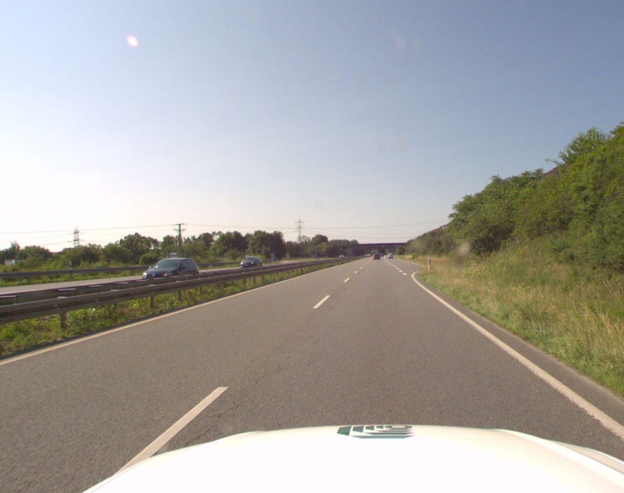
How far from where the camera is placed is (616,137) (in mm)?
15054

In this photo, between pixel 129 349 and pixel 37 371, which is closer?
pixel 37 371

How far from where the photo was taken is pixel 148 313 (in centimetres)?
1316

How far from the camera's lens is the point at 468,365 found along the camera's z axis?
19.6 ft

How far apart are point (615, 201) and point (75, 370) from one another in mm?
12998

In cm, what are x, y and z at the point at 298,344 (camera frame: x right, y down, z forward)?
(-17, 167, 795)

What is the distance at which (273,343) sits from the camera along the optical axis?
320 inches

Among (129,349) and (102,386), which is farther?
(129,349)

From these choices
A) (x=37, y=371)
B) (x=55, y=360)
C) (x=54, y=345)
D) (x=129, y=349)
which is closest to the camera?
(x=37, y=371)

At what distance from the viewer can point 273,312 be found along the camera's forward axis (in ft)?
41.3

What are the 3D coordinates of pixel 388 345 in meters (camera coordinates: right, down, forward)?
(1.31, 1.62, 7.48)

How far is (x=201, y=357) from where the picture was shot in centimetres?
713

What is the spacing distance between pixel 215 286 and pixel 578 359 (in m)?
17.8

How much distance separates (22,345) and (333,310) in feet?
22.3

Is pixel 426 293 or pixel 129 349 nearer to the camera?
pixel 129 349

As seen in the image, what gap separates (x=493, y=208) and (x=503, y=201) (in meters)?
1.05

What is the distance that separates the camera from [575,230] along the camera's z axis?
1630cm

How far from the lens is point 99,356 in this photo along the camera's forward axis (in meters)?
7.55

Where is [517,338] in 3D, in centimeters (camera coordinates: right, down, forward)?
(359, 158, 756)

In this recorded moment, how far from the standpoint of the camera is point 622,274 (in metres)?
10.4

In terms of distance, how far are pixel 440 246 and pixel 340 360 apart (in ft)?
223

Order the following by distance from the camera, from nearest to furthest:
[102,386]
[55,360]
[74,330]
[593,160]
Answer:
[102,386] < [55,360] < [74,330] < [593,160]

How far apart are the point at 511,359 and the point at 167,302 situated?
12.4 meters
